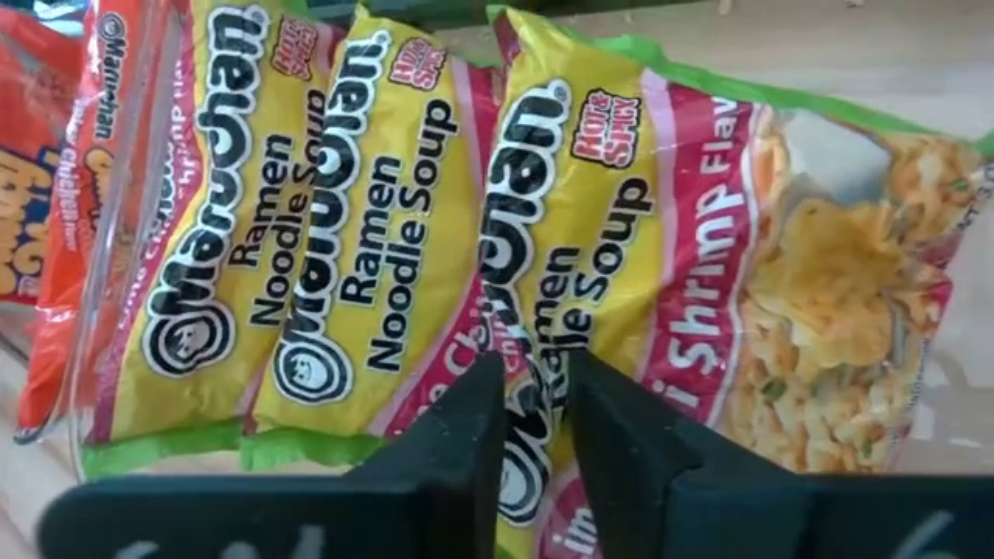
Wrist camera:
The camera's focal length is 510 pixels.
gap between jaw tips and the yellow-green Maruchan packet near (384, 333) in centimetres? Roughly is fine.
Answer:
4
